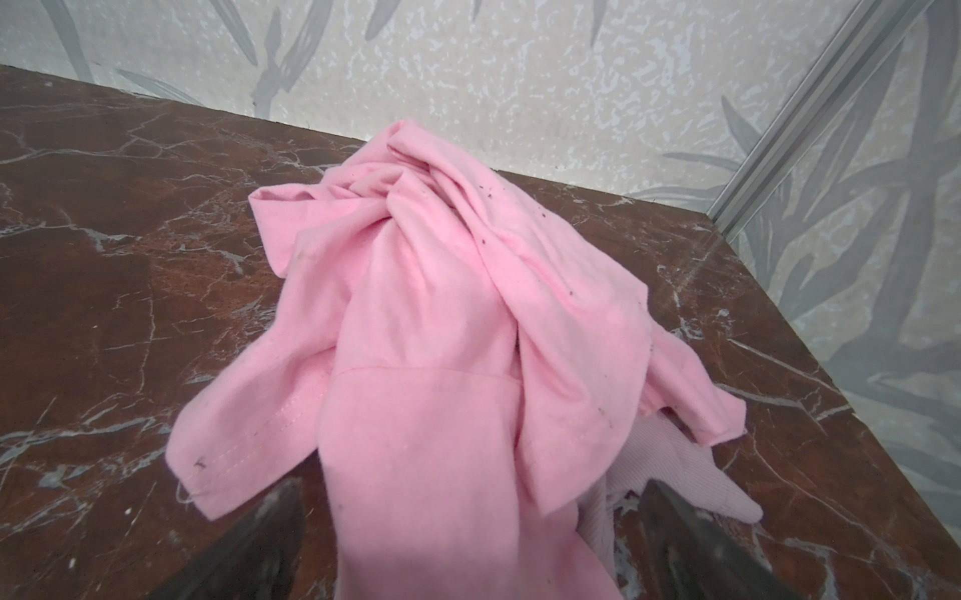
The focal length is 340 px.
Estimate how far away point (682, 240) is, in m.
0.372
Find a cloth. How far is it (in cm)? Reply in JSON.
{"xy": [462, 357], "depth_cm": 12.5}
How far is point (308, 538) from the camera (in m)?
0.144
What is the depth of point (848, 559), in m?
0.179
